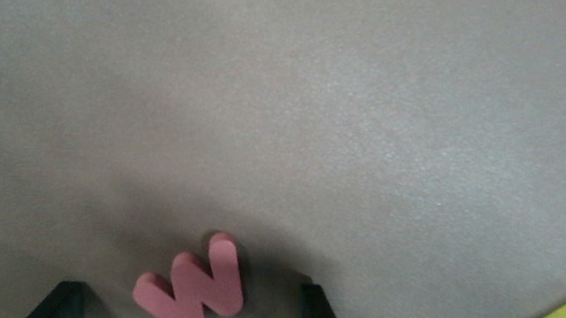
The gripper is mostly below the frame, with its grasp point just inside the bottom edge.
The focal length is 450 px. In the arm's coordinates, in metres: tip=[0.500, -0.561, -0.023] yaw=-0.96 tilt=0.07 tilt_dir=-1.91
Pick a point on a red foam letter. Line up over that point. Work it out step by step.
Red foam letter: pixel (193, 289)
Where the gripper would land: (190, 312)
Gap right in the picture ≈ 0.002 m
Gap up in the picture ≈ 0.019 m
Picture right, in the arm's axes = (cos(yaw), sin(yaw)) = (cos(-0.96), sin(-0.96)) = (0.574, -0.819)
Picture up, in the arm's axes = (-sin(yaw), cos(yaw)) = (0.819, 0.574)
Move = gap right × picture right + gap up × picture up = 0.002 × (0.574, -0.819) + 0.019 × (0.819, 0.574) = (0.017, 0.009) m
Goal = tip + move = (0.500, -0.561) + (0.017, 0.009) = (0.517, -0.552) m
Distance to move = √(0.017² + 0.009²) = 0.019 m
Lined up before the move (within 0.02 m)? 0.019 < 0.02, so yes
